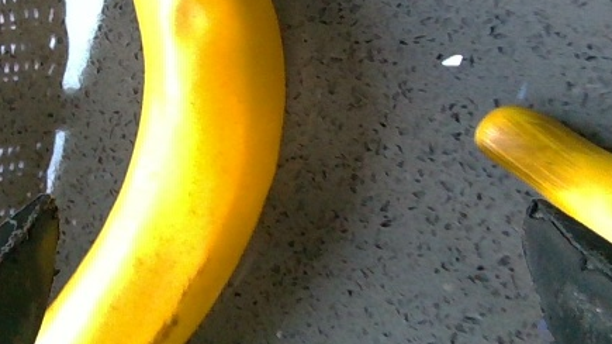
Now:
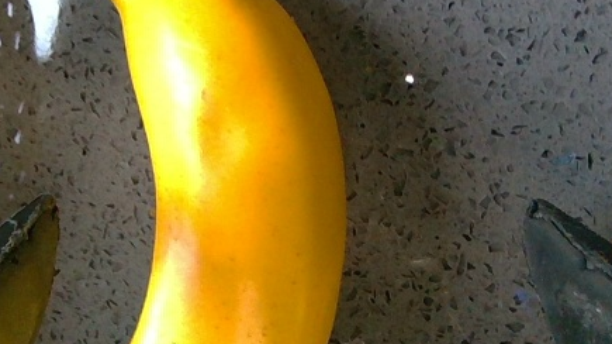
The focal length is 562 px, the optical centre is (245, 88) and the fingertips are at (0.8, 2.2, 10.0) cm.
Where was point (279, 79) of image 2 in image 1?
out of view
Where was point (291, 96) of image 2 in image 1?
out of view
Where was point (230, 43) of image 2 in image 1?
out of view
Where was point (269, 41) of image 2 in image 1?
out of view
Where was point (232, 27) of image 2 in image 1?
out of view
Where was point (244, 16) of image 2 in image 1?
out of view
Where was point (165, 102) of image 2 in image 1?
[152, 4]
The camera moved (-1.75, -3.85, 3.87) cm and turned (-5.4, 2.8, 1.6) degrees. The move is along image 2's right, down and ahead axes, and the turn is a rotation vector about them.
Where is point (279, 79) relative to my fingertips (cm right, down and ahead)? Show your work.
In image 1: out of view, so can't triangulate
Estimated depth ≈ 10.4 cm
Right of the camera = (x - centre x) * depth / focal length = (279 - 245) * 10.4 / 562 = 0.6 cm
Down from the camera = (y - centre y) * depth / focal length = (79 - 88) * 10.4 / 562 = -0.2 cm
From the fingertips = (right, down, depth) - fingertips = (0.6, -0.2, 10.4) - (0.8, 2.2, 10.0) = (-0.2, -2.4, 0.4) cm
Is that point where the fingertips would close? no
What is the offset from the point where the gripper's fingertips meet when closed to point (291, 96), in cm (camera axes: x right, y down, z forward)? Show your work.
In image 1: out of view, so can't triangulate
Estimated depth ≈ 10.4 cm
Right of the camera = (x - centre x) * depth / focal length = (291 - 245) * 10.4 / 562 = 0.9 cm
Down from the camera = (y - centre y) * depth / focal length = (96 - 88) * 10.4 / 562 = 0.1 cm
From the fingertips = (right, down, depth) - fingertips = (0.9, 0.1, 10.4) - (0.8, 2.2, 10.0) = (0.1, -2.1, 0.4) cm
Is that point where the fingertips would close? maybe
